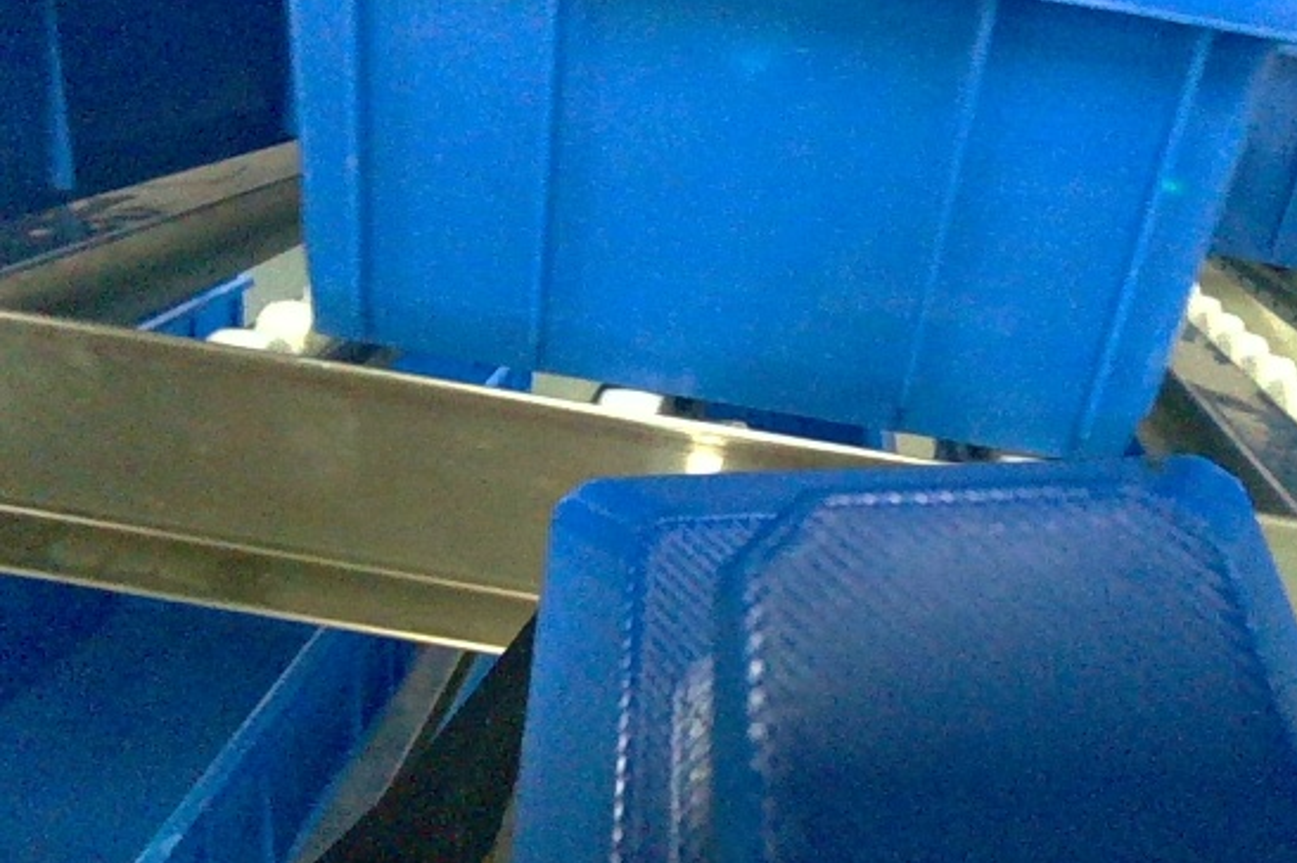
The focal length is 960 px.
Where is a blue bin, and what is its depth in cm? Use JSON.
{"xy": [660, 141], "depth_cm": 30.8}
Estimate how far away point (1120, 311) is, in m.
0.321
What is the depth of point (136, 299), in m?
0.367
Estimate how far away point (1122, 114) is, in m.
0.297
